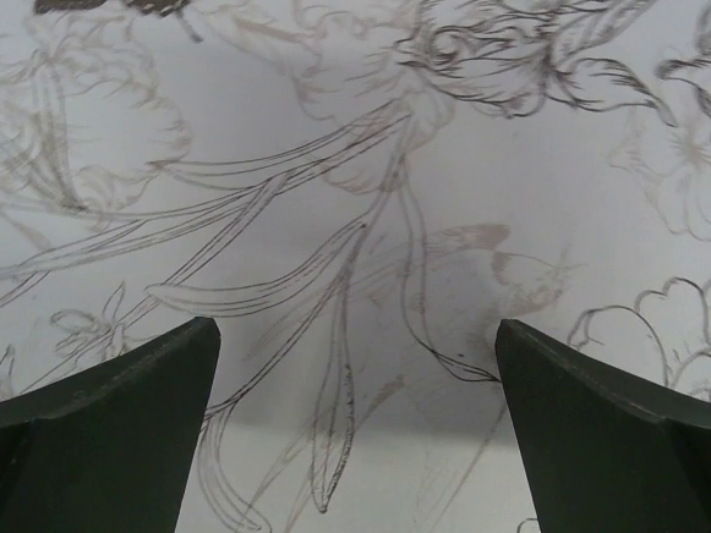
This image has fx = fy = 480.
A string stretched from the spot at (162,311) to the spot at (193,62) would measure 0.089 metres.
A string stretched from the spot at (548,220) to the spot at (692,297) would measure 0.050 metres.
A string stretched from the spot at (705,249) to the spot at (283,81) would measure 0.150 metres.
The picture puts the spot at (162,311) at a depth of 0.168 metres.
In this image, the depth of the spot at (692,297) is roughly 0.149 metres.
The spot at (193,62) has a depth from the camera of 0.172 metres.
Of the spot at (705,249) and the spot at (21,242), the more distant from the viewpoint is the spot at (21,242).
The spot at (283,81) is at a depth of 0.168 metres.
